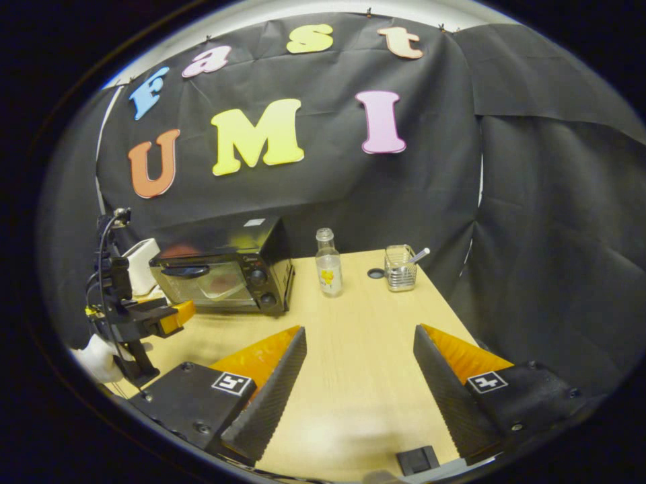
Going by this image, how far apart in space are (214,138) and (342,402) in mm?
976

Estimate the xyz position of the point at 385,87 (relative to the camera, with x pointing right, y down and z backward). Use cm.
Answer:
(20.9, -68.8, -59.8)

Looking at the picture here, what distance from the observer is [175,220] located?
2.341 ft

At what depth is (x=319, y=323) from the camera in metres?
0.448

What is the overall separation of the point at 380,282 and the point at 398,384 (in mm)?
332

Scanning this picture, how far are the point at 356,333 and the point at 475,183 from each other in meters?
0.854

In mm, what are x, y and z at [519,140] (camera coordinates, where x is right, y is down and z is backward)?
(683, -439, -436)

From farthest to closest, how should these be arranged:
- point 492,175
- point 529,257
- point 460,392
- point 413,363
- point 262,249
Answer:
point 492,175, point 529,257, point 262,249, point 413,363, point 460,392

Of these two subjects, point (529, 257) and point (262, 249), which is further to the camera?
point (529, 257)

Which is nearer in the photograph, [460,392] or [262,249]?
[460,392]

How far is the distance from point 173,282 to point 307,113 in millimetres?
756

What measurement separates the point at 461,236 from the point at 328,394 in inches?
35.98

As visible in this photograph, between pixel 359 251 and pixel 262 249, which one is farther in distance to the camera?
pixel 359 251

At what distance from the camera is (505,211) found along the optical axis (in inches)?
23.97

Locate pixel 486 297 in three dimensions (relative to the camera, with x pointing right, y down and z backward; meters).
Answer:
(0.745, 0.294, -0.754)

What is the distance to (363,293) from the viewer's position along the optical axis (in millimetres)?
532

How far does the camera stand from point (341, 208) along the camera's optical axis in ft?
2.609

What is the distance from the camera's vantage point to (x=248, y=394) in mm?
65

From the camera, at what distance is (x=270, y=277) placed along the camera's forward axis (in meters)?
0.435

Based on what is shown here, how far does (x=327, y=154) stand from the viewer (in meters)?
0.718

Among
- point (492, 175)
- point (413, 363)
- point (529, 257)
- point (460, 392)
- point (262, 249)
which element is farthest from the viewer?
point (492, 175)

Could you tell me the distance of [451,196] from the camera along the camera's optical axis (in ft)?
2.521

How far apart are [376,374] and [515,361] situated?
2.723 ft
